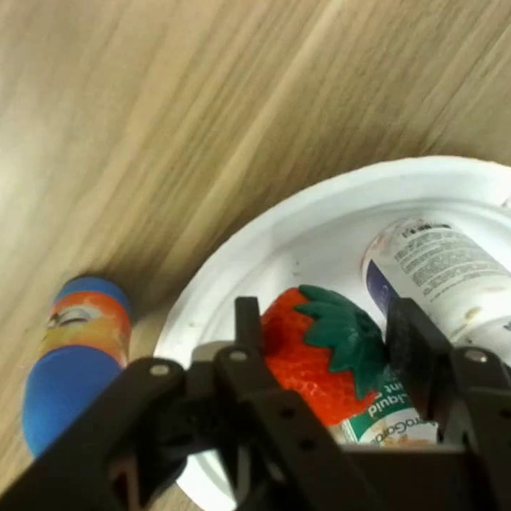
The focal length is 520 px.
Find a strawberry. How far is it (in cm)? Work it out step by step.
Pixel: (325, 359)
Opposite edges: (272, 303), (375, 395)
Apparent span = sqrt((375 - 272)^2 + (395 - 303)^2) = 138 px
Real span ≈ 4.3 cm
Distance from the camera = focal length * real span / apparent span = 520 * 4.3 / 138 = 16.2 cm
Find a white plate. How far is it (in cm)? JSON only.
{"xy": [300, 245], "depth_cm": 21.3}
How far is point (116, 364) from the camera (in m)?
0.17
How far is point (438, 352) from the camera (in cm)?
13.1
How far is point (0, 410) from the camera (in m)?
0.24
